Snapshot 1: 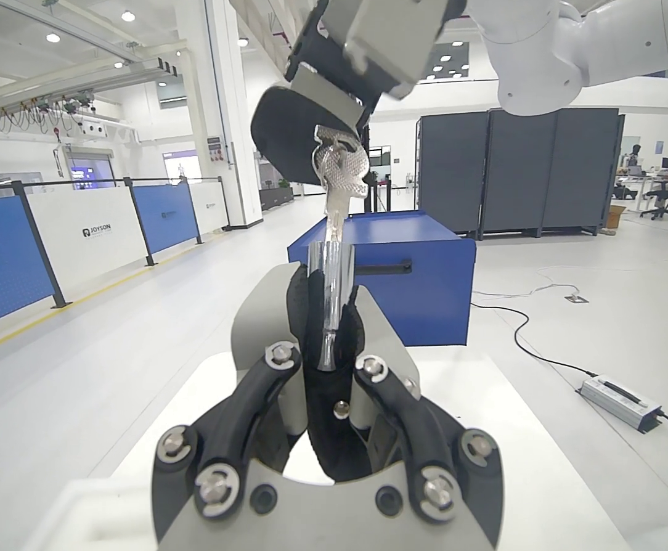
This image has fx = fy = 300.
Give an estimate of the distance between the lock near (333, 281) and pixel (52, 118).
25.4 feet
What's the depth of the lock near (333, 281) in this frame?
0.4 feet
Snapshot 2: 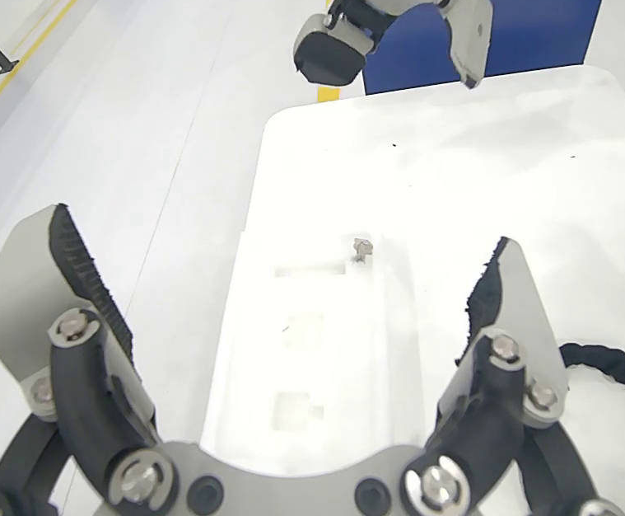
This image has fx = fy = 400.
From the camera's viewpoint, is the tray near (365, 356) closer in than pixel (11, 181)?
Yes
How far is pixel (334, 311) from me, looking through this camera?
1.6 feet
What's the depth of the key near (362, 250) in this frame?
1.7 feet
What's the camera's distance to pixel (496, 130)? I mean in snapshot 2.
2.0 feet
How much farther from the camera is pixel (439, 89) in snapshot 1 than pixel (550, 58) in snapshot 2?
17.2 feet
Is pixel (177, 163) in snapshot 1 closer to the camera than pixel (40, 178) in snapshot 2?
No
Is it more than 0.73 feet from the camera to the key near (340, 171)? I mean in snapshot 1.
No
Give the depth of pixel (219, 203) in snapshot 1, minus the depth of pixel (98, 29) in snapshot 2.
11.1 feet
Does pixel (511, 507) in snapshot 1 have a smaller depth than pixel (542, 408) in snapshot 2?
No
